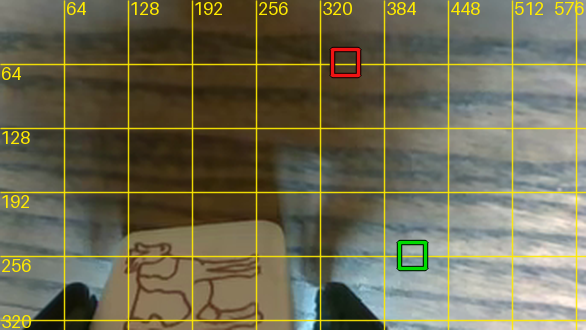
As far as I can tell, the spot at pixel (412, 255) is 11 cm from the camera.
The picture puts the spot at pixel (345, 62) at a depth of 9 cm.
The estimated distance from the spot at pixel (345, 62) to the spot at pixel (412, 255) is 4 cm.
